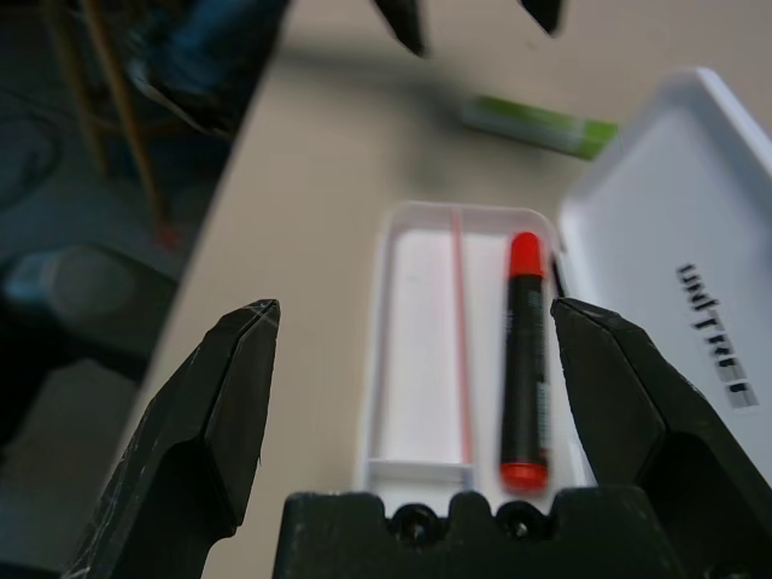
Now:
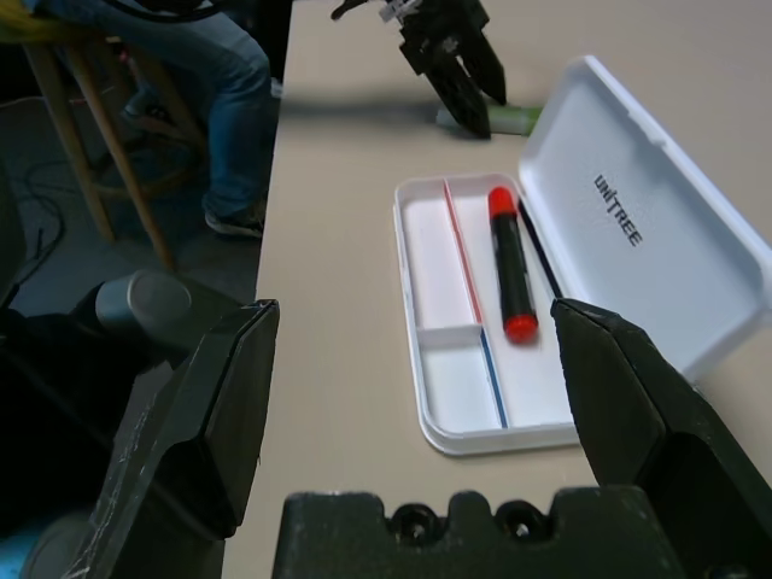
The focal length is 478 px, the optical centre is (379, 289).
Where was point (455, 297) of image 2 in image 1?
[437, 395]
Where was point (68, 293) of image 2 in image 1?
[49, 228]
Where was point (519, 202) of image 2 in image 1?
[552, 258]
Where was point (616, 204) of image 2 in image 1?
[713, 331]
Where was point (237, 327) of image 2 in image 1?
on the gripper
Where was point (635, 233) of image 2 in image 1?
[740, 396]
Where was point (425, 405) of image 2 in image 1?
out of view
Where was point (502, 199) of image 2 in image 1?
[528, 255]
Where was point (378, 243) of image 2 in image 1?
[349, 286]
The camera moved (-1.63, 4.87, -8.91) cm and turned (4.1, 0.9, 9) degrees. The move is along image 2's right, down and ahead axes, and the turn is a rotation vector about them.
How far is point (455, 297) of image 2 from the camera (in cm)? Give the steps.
Match in image 1: (437, 395)
Lens distortion: small
Corrected for the turn = (437, 395) rotated by (-4.1, -0.9, -9) degrees = (449, 421)
Shift in y = 421 - 297 = 124 px
Pixels from centre = 421 - 289 = 132 px
Depth = (focal length · move down - pixels from centre · move ahead) / shift = (478 · 4.87 - 132 · (-8.91)) / 124 = (2327.86 - (-1176.12)) / 124 = 3503.98 / 124 = 28.3 cm
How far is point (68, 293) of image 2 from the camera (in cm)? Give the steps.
Match in image 1: (49, 228)
Lens distortion: small
Corrected for the turn = (49, 228) rotated by (-4.1, -0.9, -9) degrees = (36, 315)
Shift in x = 36 - 68 = -32 px
Pixels from centre = 36 - 379 = -343 px
Depth = (focal length · move right - pixels from centre · move ahead) / shift = (478 · (-1.63) - (-343) · (-8.91)) / (-32) = (-779.14 - 3056.13) / (-32) = -3835.27 / (-32) = 119.9 cm
